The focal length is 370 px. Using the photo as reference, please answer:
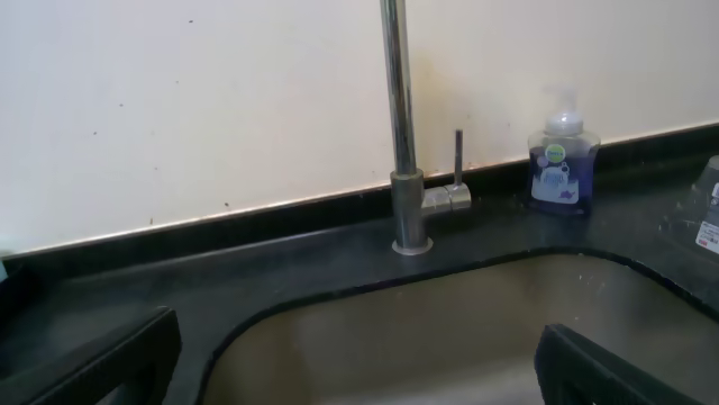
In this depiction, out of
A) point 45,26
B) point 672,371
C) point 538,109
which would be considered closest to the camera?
point 672,371

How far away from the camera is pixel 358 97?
1.550 ft

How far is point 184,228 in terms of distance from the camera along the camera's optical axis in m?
0.49

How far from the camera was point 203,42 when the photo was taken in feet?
1.38

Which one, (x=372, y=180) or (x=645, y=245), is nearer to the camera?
(x=645, y=245)

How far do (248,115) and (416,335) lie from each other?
1.095 feet

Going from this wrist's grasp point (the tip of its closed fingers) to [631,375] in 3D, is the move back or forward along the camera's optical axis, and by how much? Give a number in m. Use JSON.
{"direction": "back", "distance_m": 0.025}

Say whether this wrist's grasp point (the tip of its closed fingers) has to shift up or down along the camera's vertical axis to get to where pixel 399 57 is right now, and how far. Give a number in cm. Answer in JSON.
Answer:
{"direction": "up", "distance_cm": 18.4}

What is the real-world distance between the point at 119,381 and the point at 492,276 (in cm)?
39.8

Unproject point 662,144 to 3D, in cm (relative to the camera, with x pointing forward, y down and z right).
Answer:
(56.3, -9.5, 47.0)

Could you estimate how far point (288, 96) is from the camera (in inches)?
18.04

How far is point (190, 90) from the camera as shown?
438 mm

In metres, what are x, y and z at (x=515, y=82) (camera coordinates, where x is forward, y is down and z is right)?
(0.499, -0.168, 0.215)

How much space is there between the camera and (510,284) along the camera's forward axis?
0.42 meters

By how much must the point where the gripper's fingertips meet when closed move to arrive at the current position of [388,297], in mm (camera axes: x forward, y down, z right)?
(303, 65, 33)

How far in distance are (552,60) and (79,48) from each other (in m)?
0.58

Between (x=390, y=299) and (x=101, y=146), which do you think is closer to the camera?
(x=390, y=299)

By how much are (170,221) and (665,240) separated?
0.59m

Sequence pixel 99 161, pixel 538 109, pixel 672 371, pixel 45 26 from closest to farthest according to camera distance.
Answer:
pixel 672 371 → pixel 45 26 → pixel 99 161 → pixel 538 109

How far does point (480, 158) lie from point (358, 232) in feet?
0.68

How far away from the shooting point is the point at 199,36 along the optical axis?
0.42m

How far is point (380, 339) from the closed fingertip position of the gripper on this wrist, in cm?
34.0

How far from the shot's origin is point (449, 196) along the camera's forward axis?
43.4cm

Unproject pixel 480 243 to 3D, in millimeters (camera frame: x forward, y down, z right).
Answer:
(441, 45, 147)

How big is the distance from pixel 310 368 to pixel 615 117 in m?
0.55

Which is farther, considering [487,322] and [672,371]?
[487,322]

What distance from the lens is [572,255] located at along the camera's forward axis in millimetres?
409
